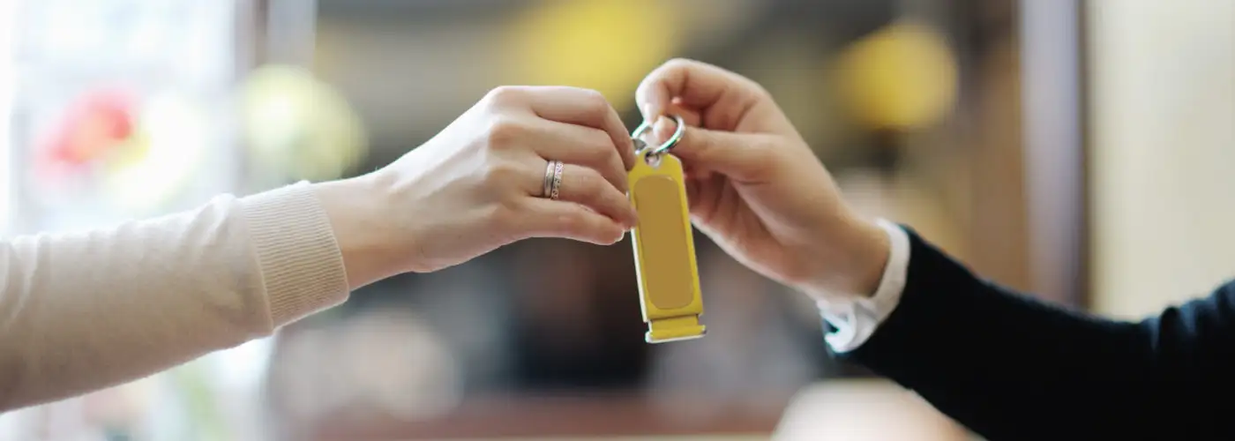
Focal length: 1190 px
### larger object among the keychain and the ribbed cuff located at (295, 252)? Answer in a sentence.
The keychain is the larger one.

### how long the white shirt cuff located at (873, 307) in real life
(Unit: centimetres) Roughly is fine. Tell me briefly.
Estimated 8cm.

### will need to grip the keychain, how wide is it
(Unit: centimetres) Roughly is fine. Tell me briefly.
Close to 3cm.

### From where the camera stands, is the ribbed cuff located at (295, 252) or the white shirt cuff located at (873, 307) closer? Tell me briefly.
The ribbed cuff, it seems.

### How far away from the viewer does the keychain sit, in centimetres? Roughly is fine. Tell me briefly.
57cm from the camera.

